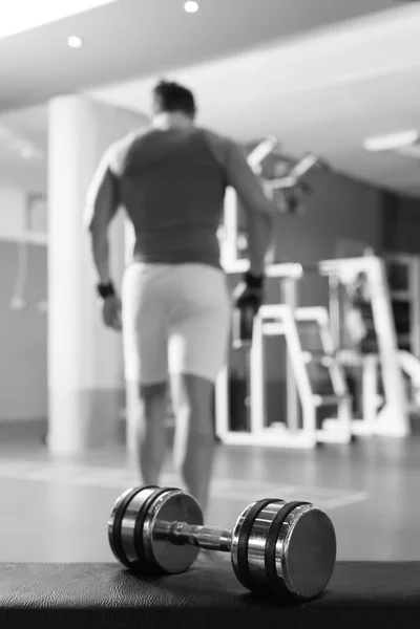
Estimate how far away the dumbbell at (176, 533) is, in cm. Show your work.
Opposite edges: (107, 530), (335, 555)
Real size: about 36.0 cm
Size in the image = sqrt((335 - 107)^2 + (555 - 530)^2) = 229 px
Focal length: about 840 px
Distance = focal length * real size / size in the image = 840 * 36.0 / 229 = 132.1 cm
